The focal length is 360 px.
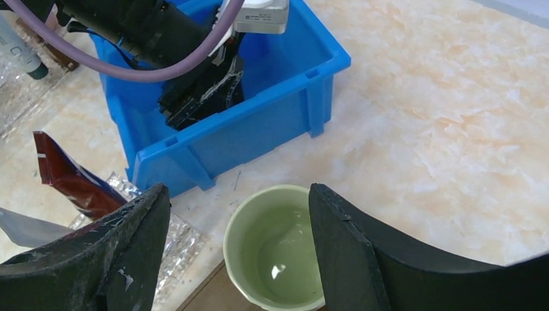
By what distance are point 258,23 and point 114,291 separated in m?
0.234

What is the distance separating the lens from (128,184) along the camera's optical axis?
39.2 centimetres

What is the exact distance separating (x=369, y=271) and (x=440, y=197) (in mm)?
317

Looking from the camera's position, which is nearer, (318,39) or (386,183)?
(318,39)

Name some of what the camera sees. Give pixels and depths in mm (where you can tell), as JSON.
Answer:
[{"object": "pale silvery tube", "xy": [12, 226], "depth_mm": 229}, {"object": "clear bumpy plastic sheet", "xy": [182, 243]}, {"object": "dark red tube", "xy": [74, 179], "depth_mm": 244}]

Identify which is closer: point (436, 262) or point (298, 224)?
point (436, 262)

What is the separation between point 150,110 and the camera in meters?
0.448

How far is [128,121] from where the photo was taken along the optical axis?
0.395m

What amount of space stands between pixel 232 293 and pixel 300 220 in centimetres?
9.0

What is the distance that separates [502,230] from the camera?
344 millimetres

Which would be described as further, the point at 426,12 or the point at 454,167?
the point at 426,12

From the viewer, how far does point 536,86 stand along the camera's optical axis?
1.320 feet

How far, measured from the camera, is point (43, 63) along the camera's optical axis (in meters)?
0.485

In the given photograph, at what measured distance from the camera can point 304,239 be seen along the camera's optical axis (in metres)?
0.342

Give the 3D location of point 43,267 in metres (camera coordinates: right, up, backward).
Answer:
(-0.043, -0.021, -0.063)

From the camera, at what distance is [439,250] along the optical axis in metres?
0.084

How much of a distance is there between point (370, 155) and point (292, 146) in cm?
8.5

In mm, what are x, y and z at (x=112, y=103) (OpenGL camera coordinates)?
(-189, 61, -399)
